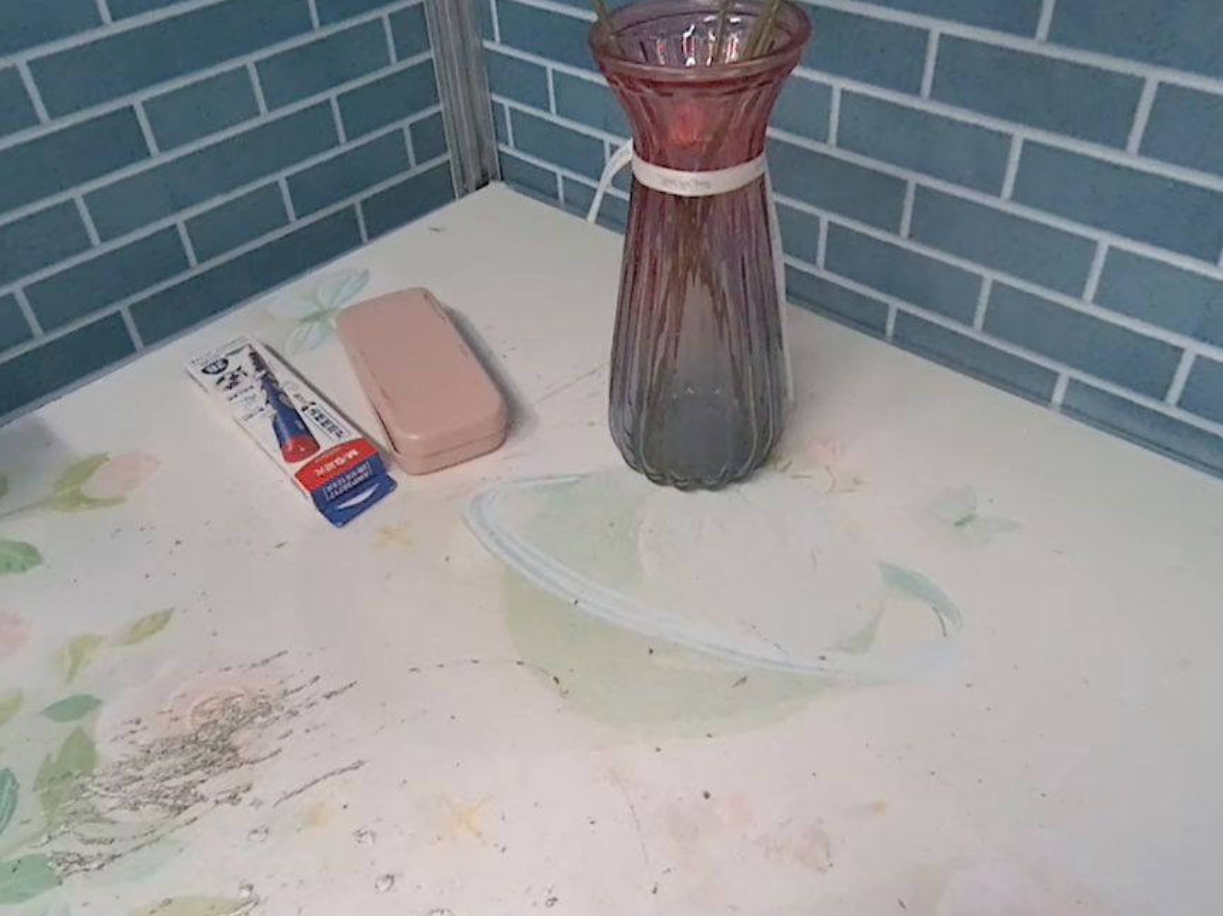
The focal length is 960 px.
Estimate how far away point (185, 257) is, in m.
0.732
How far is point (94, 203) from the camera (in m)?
0.670
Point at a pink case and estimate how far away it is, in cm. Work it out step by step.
Position in the image: (424, 379)
Endpoints: (369, 400), (474, 355)
Size in the image = √((474 − 369)² + (400 − 355)²) = 114 px
Real size ≈ 7.0 cm
Distance from the camera = focal length × real size / size in the image = 960 × 7.0 / 114 = 58.9 cm
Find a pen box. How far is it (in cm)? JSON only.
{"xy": [310, 438], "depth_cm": 57.9}
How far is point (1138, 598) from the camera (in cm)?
48.1
